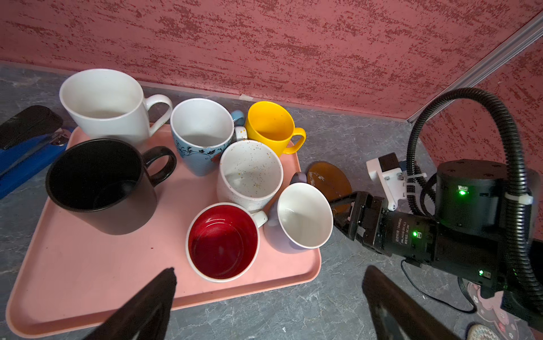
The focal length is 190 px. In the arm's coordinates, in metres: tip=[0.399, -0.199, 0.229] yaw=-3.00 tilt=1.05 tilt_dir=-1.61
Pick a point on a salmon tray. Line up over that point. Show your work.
Salmon tray: at (88, 265)
Spot straight below the gripper: (220, 291)
Error right in the picture: about -0.164 m
Error up in the picture: about 0.025 m
Picture right, in the arm's axes = (cos(yaw), sin(yaw)) = (cos(-3.00), sin(-3.00)) = (-0.990, -0.141)
Picture up, in the arm's axes = (-sin(yaw), cos(yaw)) = (0.141, -0.990)
Move = error right * picture right + error up * picture up = -0.164 * (-0.990, -0.141) + 0.025 * (0.141, -0.990) = (0.166, -0.002) m
Goal = tip + move = (0.399, -0.199) + (0.166, -0.002) = (0.565, -0.201) m
Distance to move = sqrt(0.166^2 + (-0.002)^2) = 0.166 m
Already lined up (within 0.02 m)? 0.166 >= 0.02, so no
